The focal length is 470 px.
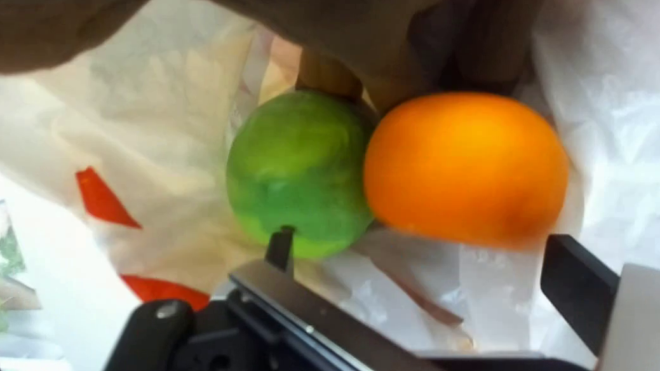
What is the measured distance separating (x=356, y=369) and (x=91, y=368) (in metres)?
0.48

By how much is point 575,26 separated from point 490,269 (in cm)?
10.7

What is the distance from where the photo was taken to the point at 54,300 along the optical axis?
1.453ft

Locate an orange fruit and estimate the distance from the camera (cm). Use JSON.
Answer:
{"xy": [466, 169], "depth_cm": 16.2}

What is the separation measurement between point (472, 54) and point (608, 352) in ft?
0.40

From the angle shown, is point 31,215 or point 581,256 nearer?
point 581,256

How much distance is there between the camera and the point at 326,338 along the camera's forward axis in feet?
0.29

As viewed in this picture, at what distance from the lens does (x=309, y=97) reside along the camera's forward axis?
0.647ft

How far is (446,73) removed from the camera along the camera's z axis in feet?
0.63

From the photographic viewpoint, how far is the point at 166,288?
21.0 cm

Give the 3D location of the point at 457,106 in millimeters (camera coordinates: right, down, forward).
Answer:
(46, -29, 168)

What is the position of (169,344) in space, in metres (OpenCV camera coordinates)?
(-0.031, 0.031, 0.091)

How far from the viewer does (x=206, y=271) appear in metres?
0.22

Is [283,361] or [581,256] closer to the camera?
[283,361]

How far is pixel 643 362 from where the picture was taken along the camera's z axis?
0.08 metres

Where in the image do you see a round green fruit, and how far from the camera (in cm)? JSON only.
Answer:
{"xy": [302, 169], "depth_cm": 19.0}

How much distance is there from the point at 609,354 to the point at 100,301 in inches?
16.78

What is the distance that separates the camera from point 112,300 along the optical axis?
16.20 inches

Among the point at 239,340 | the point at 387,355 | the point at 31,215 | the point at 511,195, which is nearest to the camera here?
the point at 387,355

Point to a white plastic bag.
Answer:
(646, 143)
